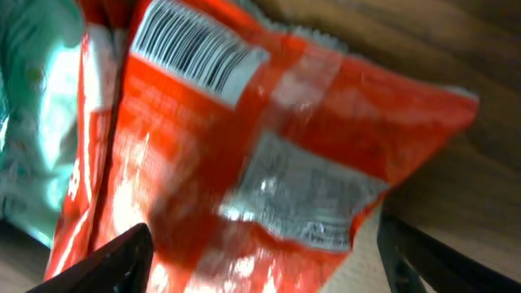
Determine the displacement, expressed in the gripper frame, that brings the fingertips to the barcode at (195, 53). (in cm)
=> left: 1.8; up: 6.4; forward: 1.0
